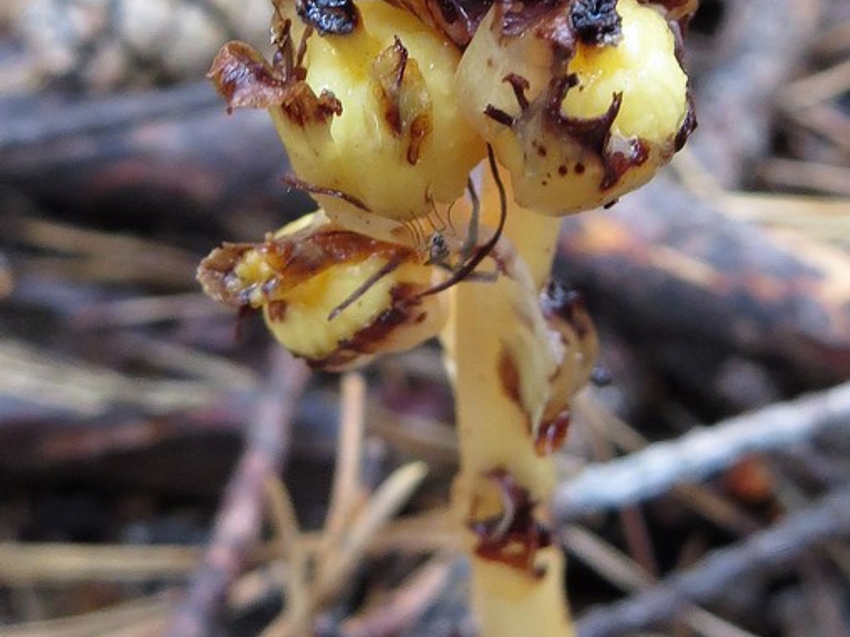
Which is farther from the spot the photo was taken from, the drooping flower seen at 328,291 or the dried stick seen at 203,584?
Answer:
dried stick
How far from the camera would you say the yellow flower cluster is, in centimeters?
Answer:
13.7
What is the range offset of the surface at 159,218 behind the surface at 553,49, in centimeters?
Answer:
14.4
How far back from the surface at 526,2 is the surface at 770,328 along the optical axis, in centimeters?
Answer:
11.3
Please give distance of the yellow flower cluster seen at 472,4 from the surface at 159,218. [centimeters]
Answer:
14.8
